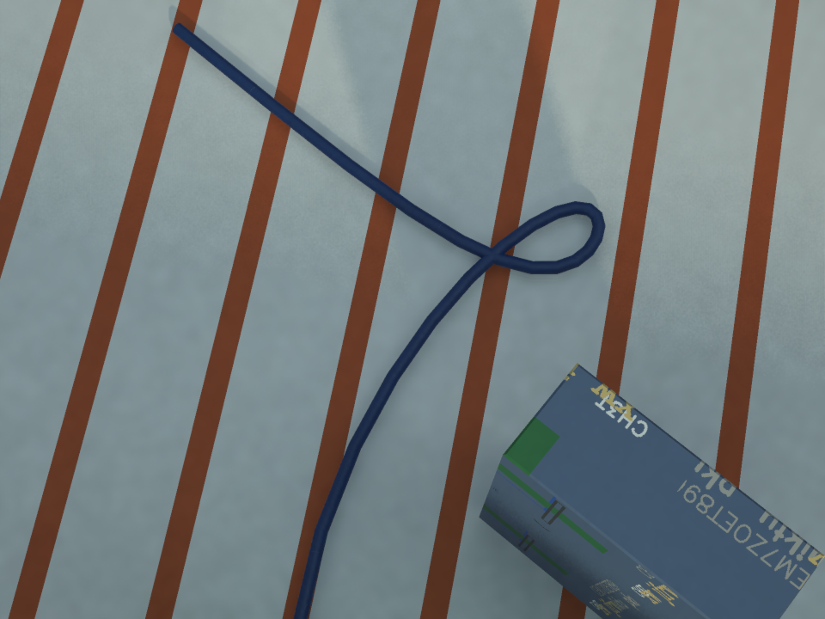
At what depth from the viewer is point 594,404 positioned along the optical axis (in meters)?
0.389

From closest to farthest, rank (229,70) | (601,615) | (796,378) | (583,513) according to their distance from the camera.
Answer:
1. (583,513)
2. (601,615)
3. (796,378)
4. (229,70)

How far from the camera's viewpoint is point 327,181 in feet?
1.974

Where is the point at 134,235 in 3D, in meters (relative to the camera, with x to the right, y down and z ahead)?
(-0.135, -0.036, 0.595)

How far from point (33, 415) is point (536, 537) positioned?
9.67 inches

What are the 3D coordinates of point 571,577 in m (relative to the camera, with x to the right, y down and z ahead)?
(0.065, 0.110, 0.505)

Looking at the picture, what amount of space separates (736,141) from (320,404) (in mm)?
242

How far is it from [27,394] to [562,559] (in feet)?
0.863

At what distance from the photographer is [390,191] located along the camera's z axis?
1.946ft

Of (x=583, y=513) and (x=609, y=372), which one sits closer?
(x=583, y=513)

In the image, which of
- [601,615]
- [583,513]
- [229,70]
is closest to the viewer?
[583,513]

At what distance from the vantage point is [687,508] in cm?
38.0

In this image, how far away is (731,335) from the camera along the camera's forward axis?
578 mm

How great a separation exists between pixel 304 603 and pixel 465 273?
16.9 centimetres

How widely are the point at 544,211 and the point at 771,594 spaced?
26.0 centimetres

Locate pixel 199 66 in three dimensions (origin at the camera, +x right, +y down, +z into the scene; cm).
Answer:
(-10.7, -12.3, 61.9)

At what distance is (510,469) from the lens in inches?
15.68

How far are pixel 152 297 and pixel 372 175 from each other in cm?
12.1

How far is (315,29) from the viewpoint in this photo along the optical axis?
0.624m

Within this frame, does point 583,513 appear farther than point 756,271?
No

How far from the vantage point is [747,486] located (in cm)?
55.9

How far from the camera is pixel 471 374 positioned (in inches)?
22.62

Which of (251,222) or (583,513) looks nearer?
(583,513)
